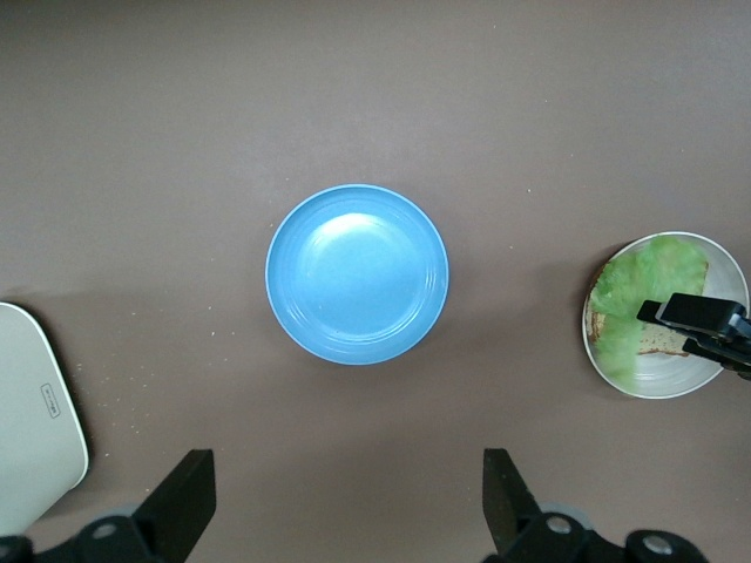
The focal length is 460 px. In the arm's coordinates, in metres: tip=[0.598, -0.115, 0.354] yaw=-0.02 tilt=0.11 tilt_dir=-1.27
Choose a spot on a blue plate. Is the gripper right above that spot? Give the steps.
Blue plate: pixel (358, 260)
Where the gripper would land: (359, 282)
Error right in the picture ≈ 0.000 m
Error up in the picture ≈ 0.025 m
Picture right, in the arm's axes = (cos(yaw), sin(yaw)) = (cos(-0.02), sin(-0.02)) = (1.000, -0.020)
Picture up, in the arm's axes = (-sin(yaw), cos(yaw)) = (0.020, 1.000)
Move = error right × picture right + error up × picture up = 0.000 × (1.000, -0.020) + 0.025 × (0.020, 1.000) = (0.001, 0.025) m
Goal = tip + move = (0.598, -0.115) + (0.001, 0.025) = (0.599, -0.090) m
Length of the move = √(0.001² + 0.025²) = 0.025 m
Lined up (within 0.02 m)? 0.025 ≥ 0.02, so no
